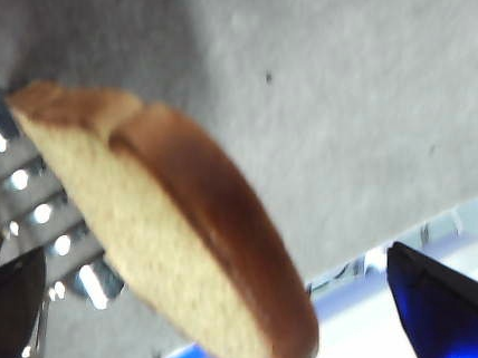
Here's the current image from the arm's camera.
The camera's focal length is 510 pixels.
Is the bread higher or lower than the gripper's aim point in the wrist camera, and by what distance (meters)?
On the wrist cam picture, the bread is away from where the fingers aim, vertically, by 0.013 meters up.
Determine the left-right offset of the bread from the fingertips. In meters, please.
The sideways correction needed to align the end effector with the bread is 0.010 meters to the left.
